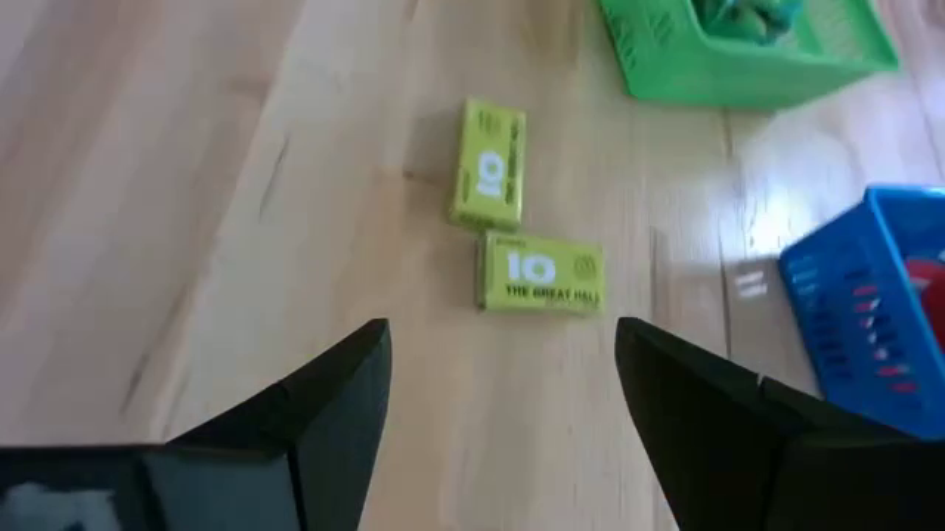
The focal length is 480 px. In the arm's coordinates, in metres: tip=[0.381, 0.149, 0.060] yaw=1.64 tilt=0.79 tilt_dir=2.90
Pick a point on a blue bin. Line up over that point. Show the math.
Blue bin: pixel (871, 344)
Spot straight below the gripper: (439, 387)
Gap right in the picture ≈ 0.190 m
Gap up in the picture ≈ 0.023 m
Picture right, in the arm's axes = (cos(yaw), sin(yaw)) = (cos(1.64), sin(1.64)) = (-0.069, 0.998)
Picture up, in the arm's axes = (-sin(yaw), cos(yaw)) = (-0.998, -0.069)
Move = gap right * picture right + gap up * picture up = 0.190 * (-0.069, 0.998) + 0.023 * (-0.998, -0.069) = (-0.036, 0.188) m
Goal = tip + move = (0.381, 0.149) + (-0.036, 0.188) = (0.345, 0.337) m
Distance to move = sqrt((-0.036)^2 + 0.188^2) = 0.191 m
Lined up to begin with (within 0.02 m)? 0.191 >= 0.02, so no
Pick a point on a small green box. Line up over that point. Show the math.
Small green box: pixel (488, 201)
Spot straight below the gripper: (439, 387)
Gap right in the picture ≈ 0.014 m
Gap up in the picture ≈ 0.072 m
Picture right, in the arm's axes = (cos(yaw), sin(yaw)) = (cos(1.64), sin(1.64)) = (-0.069, 0.998)
Picture up, in the arm's axes = (-sin(yaw), cos(yaw)) = (-0.998, -0.069)
Move = gap right * picture right + gap up * picture up = 0.014 * (-0.069, 0.998) + 0.072 * (-0.998, -0.069) = (-0.073, 0.009) m
Goal = tip + move = (0.381, 0.149) + (-0.073, 0.009) = (0.308, 0.158) m
Distance to move = sqrt((-0.073)^2 + 0.009^2) = 0.074 m
Lined up to begin with (within 0.02 m)? 0.074 >= 0.02, so no
